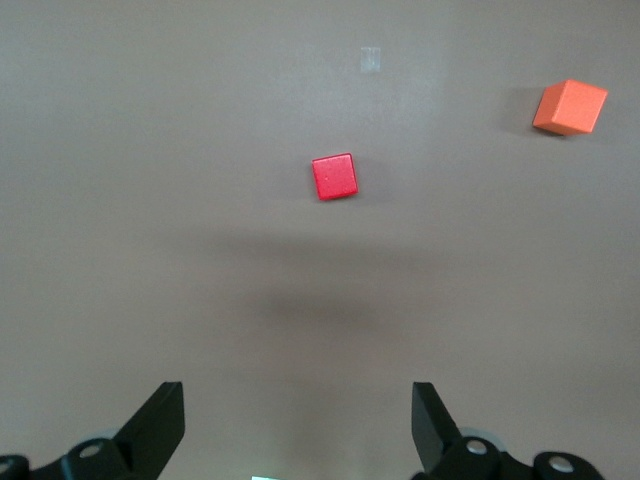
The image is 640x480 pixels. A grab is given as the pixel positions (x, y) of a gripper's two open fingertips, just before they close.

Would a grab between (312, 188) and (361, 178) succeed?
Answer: Yes

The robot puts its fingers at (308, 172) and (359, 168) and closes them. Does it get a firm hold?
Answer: Yes

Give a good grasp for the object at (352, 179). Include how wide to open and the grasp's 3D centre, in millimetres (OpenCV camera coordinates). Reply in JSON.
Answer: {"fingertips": [[308, 181], [362, 170]], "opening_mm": 70, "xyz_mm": [15, -88, 499]}

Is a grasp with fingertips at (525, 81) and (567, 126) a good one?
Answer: No

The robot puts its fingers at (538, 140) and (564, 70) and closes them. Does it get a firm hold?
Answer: Yes

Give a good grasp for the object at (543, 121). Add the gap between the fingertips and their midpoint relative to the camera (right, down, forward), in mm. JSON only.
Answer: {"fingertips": [[553, 146], [573, 72]], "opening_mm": 88, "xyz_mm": [295, -165, 472]}

